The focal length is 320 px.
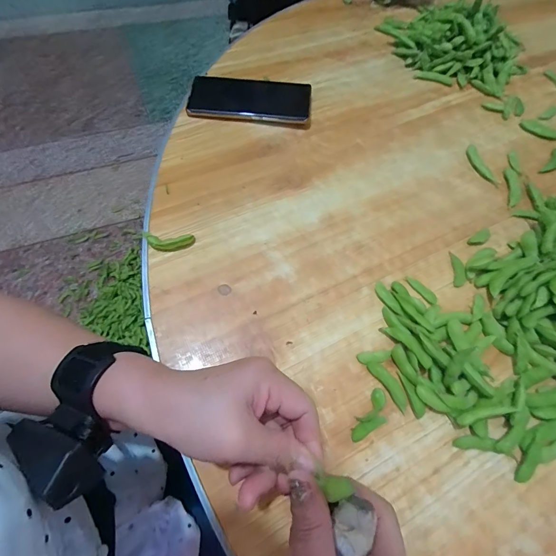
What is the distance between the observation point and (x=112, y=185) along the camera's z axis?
1.20 m

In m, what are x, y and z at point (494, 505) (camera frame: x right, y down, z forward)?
(0.176, 0.185, 0.258)

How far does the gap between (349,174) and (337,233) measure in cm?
9.0

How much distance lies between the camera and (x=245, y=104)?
416 millimetres

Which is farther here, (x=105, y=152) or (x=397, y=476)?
(x=105, y=152)

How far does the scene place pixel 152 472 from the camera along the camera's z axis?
1.250ft

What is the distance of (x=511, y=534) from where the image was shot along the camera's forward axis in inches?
9.80

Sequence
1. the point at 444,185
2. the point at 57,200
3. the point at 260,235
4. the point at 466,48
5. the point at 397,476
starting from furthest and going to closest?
1. the point at 57,200
2. the point at 466,48
3. the point at 444,185
4. the point at 260,235
5. the point at 397,476

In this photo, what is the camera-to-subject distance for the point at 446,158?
0.42 m

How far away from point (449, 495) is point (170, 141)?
0.47 metres

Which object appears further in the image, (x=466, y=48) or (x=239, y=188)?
(x=466, y=48)

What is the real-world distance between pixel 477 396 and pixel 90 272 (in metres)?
1.14

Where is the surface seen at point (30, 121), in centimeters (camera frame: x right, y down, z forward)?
(-94.4, -59.7, 120.8)

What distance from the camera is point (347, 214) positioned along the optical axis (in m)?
0.38

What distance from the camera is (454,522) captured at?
251 mm

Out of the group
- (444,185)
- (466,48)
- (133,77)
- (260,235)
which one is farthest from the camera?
(133,77)

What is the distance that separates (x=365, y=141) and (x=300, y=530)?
424 millimetres

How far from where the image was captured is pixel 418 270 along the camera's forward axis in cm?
34.9

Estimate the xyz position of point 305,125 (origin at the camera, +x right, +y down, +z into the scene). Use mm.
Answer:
(37, -205, 427)

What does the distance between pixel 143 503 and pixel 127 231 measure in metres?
0.99

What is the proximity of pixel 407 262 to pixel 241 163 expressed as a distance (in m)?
0.23

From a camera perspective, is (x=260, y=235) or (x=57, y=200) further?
(x=57, y=200)

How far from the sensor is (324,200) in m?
0.39
